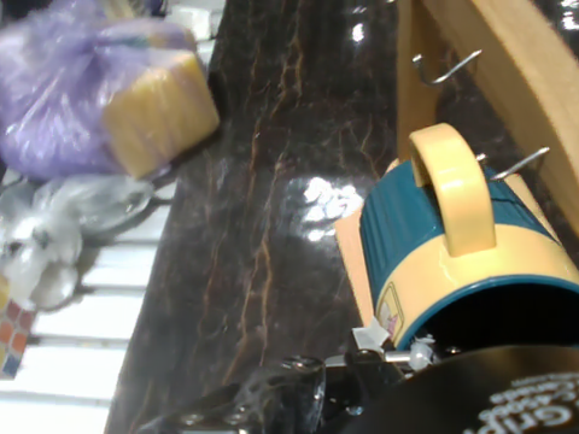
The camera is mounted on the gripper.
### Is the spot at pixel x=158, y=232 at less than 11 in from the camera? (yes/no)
No

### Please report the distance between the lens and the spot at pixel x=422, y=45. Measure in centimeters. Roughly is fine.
31

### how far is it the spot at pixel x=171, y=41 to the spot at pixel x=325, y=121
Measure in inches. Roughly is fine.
6

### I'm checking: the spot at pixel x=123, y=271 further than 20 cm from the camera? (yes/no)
Yes

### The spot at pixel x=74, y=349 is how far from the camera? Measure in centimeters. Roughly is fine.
41

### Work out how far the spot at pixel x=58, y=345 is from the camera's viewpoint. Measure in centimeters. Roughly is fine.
41

